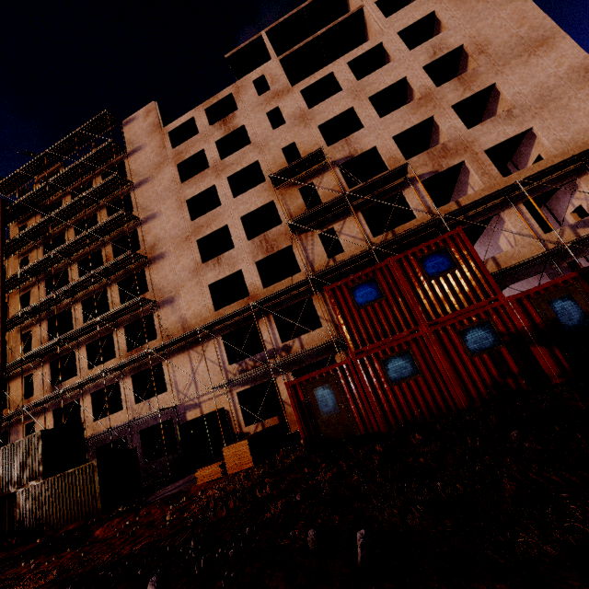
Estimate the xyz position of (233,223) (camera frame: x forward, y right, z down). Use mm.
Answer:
(22422, -4660, -5430)

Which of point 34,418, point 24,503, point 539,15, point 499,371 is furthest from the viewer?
point 34,418

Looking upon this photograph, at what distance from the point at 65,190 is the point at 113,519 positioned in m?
30.5

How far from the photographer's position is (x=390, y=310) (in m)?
9.75

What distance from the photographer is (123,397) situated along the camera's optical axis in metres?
21.8

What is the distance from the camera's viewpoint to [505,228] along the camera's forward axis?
17906 millimetres

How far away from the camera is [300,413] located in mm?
9852

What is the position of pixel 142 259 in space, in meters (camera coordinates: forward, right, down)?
(24.08, -12.45, -2.82)

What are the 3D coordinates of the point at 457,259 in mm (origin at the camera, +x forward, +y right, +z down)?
(9469, 5252, -1110)

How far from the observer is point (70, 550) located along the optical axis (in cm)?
927

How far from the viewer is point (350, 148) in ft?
68.2

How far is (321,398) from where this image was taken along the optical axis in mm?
9773

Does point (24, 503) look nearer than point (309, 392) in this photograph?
No

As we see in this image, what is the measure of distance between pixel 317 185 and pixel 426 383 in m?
16.1

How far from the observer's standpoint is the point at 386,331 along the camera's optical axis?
966cm

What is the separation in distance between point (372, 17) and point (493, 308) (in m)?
26.3

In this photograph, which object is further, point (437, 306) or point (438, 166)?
point (438, 166)

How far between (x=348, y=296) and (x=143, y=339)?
70.6 feet

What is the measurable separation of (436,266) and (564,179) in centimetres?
1333

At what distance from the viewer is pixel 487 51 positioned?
19297mm

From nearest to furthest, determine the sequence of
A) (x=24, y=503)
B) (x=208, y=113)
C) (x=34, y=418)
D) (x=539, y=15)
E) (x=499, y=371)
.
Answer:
(x=499, y=371) < (x=24, y=503) < (x=539, y=15) < (x=34, y=418) < (x=208, y=113)

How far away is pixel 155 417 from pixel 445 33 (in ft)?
110
